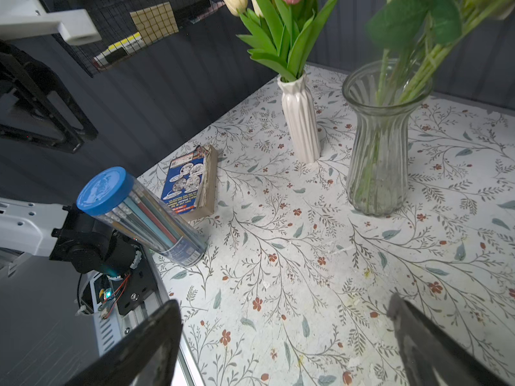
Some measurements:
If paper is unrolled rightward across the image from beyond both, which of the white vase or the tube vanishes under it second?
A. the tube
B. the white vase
B.
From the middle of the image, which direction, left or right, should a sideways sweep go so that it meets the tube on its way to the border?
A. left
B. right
A.
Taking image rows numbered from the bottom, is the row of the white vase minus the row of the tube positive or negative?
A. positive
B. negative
A.
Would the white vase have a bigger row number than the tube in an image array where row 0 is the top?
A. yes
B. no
B.
